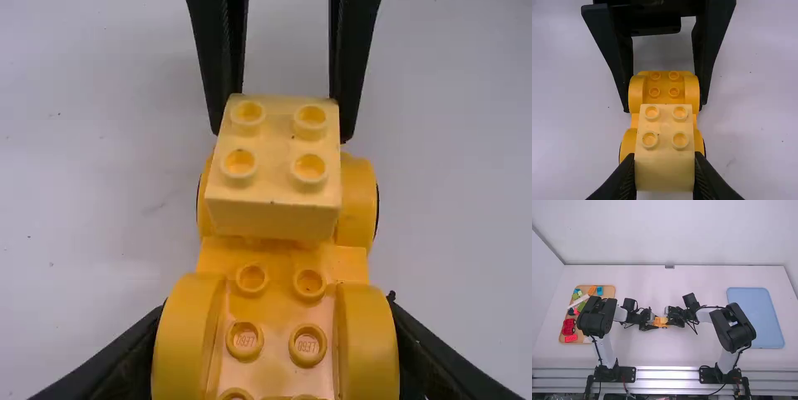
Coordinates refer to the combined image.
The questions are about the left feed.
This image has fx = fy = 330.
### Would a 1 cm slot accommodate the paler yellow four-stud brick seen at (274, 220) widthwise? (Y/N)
N

